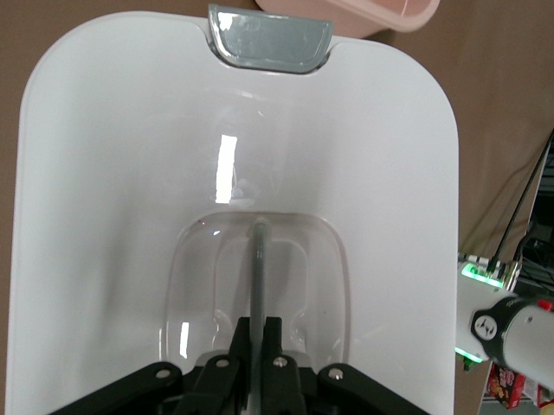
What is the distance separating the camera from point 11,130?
1.138 feet

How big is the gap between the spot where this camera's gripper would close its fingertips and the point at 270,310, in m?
0.03

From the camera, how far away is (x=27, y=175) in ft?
0.50

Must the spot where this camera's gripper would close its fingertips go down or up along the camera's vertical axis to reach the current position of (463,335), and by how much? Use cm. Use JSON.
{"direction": "down", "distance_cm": 15.8}

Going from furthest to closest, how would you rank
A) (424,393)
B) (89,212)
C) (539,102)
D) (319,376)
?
1. (539,102)
2. (424,393)
3. (89,212)
4. (319,376)

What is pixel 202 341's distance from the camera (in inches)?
7.36

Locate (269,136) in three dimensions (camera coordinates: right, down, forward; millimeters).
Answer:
(-6, -42, 187)

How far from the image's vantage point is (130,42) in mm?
160

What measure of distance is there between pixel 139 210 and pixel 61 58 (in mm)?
79

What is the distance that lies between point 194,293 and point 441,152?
162mm

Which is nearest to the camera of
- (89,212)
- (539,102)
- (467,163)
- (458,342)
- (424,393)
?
(89,212)

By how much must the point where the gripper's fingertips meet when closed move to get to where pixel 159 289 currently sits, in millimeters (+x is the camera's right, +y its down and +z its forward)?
(-56, -19, 21)

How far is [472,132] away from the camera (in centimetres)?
65.0

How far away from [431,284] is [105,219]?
0.18 metres

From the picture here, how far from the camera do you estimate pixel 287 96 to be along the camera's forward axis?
7.19 inches

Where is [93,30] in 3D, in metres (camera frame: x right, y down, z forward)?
(-0.086, -0.084, 0.155)

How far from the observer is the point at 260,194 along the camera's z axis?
193mm

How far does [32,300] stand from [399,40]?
1.979 feet

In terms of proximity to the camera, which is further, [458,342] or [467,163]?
[467,163]

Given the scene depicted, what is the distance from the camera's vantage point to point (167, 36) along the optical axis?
164 millimetres

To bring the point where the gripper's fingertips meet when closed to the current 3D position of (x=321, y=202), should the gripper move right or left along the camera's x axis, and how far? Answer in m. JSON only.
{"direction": "right", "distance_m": 0.035}

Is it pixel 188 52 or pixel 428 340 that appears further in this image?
pixel 428 340

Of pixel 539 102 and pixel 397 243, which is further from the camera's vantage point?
pixel 539 102

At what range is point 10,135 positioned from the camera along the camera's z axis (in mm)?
346

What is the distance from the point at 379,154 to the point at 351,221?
0.140 ft

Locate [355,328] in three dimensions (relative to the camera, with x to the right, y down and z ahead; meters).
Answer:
(0.045, 0.069, 0.198)

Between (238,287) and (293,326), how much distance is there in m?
0.04
